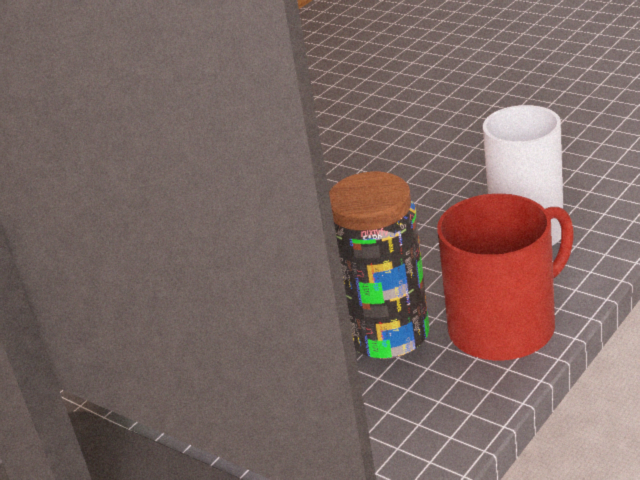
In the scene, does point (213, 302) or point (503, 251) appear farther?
point (503, 251)

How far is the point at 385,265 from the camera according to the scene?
871mm

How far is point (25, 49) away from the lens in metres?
0.54

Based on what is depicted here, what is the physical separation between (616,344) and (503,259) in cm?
148.4

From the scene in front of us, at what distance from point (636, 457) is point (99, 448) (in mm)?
1358

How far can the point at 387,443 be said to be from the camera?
0.85 meters

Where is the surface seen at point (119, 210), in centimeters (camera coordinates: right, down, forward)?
(-9.9, -1.5, 57.2)

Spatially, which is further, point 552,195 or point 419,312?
point 552,195

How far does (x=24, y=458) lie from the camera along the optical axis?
0.74 metres

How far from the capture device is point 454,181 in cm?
113.4

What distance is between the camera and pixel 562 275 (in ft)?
3.23

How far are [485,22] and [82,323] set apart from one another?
900mm

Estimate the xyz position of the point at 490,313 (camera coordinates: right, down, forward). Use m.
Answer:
(0.131, 0.056, 0.883)

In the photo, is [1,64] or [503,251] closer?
[1,64]

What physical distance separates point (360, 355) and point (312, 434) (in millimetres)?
359

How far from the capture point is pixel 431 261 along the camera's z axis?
103.0 cm

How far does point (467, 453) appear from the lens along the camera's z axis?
0.83 metres
